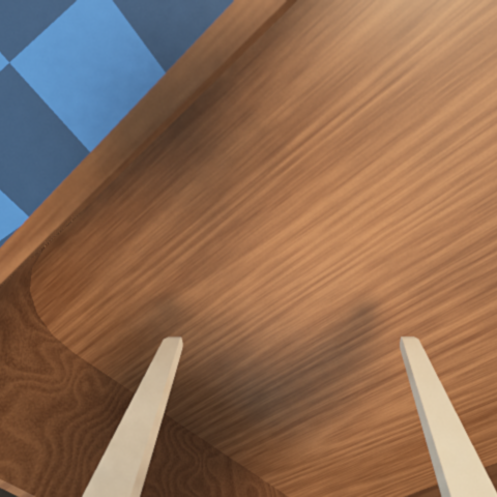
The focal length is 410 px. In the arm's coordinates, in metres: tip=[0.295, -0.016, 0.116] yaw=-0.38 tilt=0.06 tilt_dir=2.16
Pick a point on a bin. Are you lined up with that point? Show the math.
Bin: at (331, 259)
Where the gripper would land: (296, 277)
Offset right in the image ≈ 0.014 m
Offset up in the image ≈ 0.009 m
Image right, in the arm's axes = (cos(yaw), sin(yaw)) = (cos(-0.38), sin(-0.38)) = (0.929, -0.371)
Image up, in the arm's axes = (-sin(yaw), cos(yaw)) = (0.371, 0.929)
Move = offset right × image right + offset up × image up = 0.014 × (0.929, -0.371) + 0.009 × (0.371, 0.929) = (0.016, 0.003) m
Goal = tip + move = (0.295, -0.016) + (0.016, 0.003) = (0.311, -0.013) m
Distance to move = √(0.016² + 0.003²) = 0.016 m
Lined up (within 0.02 m)? 0.016 < 0.02, so yes
